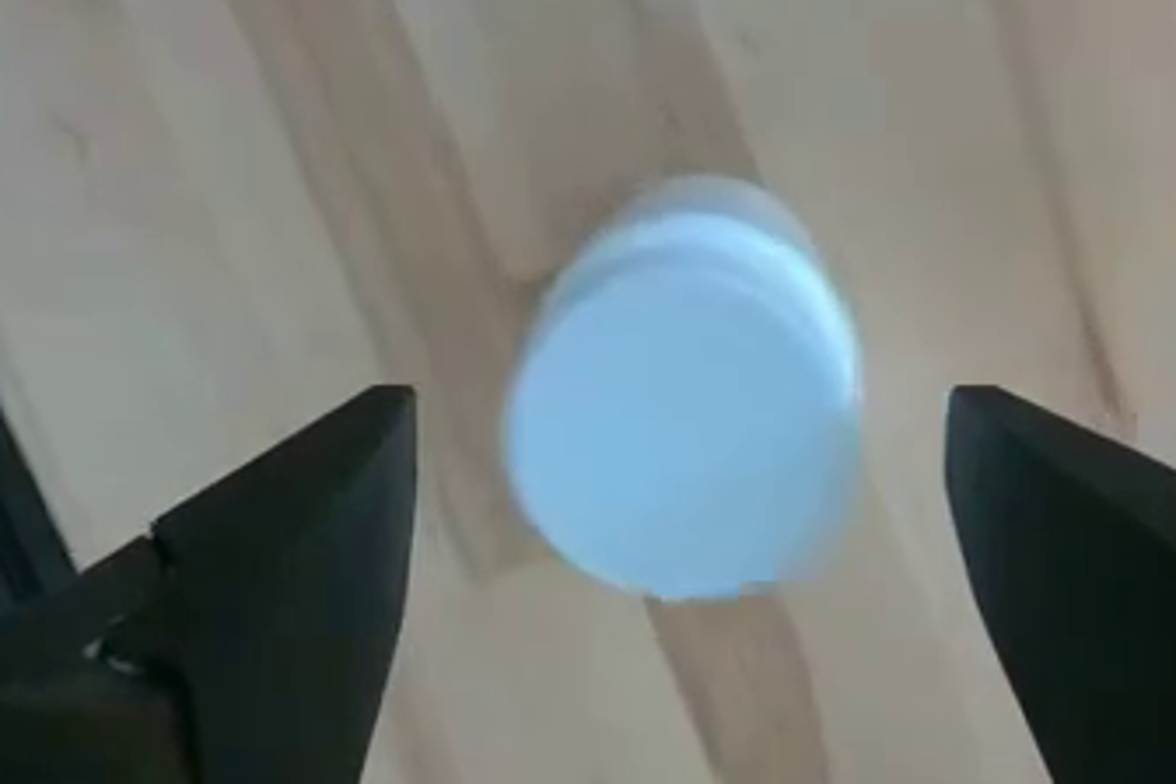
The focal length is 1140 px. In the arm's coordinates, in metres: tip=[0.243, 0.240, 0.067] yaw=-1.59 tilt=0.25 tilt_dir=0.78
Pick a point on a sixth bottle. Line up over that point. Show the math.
Sixth bottle: at (680, 390)
Going straight down, the gripper lands at: (717, 416)
Gap right in the image: about -0.004 m
Gap up in the image: about 0.003 m
Image right, in the arm's axes = (cos(yaw), sin(yaw)) = (cos(-1.59), sin(-1.59)) = (-0.019, -1.000)
Image up, in the arm's axes = (-sin(yaw), cos(yaw)) = (1.000, -0.019)
Move = gap right * image right + gap up * image up = -0.004 * (-0.019, -1.000) + 0.003 * (1.000, -0.019) = (0.003, 0.004) m
New position = tip + move = (0.243, 0.240) + (0.003, 0.004) = (0.246, 0.244) m
Distance to move = sqrt(0.003^2 + 0.004^2) = 0.005 m
Already lined up (within 0.02 m)? 0.005 < 0.02, so yes
